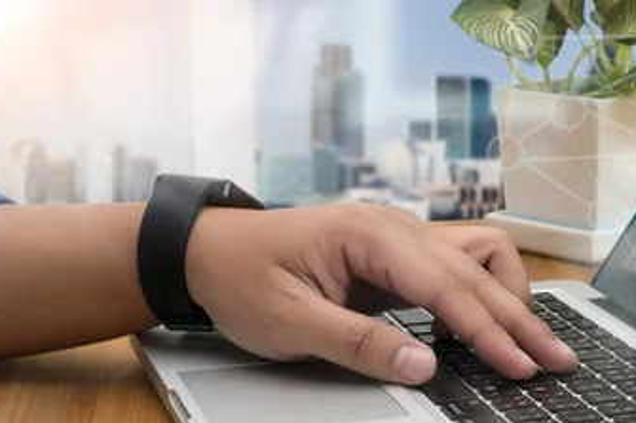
How far does the camera sit from the white plant pot? About 48.9 inches.
how far between the black smartwatch seen at <173, 243> and the laptop keyboard seen at <578, 401> About 8.7 inches.
